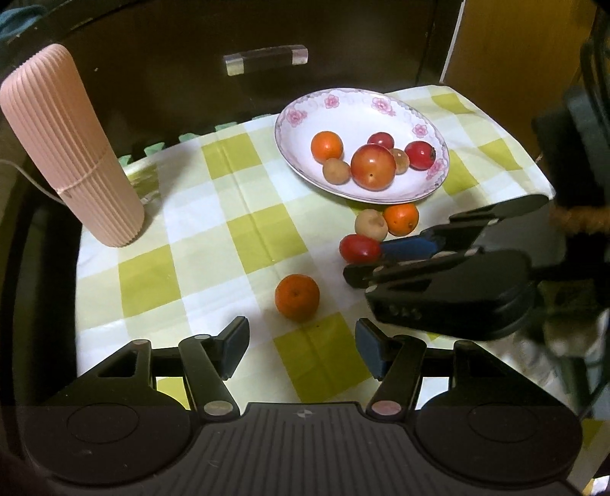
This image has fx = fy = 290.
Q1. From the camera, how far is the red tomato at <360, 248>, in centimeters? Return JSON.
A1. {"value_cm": 21.8}

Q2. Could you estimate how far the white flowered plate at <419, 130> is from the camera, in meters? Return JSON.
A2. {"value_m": 0.295}

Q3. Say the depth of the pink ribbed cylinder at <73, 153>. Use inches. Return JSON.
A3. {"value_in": 5.3}

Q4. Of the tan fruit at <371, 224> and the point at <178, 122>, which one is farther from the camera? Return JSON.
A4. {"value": "point at <178, 122>"}

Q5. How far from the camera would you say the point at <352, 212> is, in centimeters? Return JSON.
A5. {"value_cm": 26.7}

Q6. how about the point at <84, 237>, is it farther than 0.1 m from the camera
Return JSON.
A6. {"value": true}

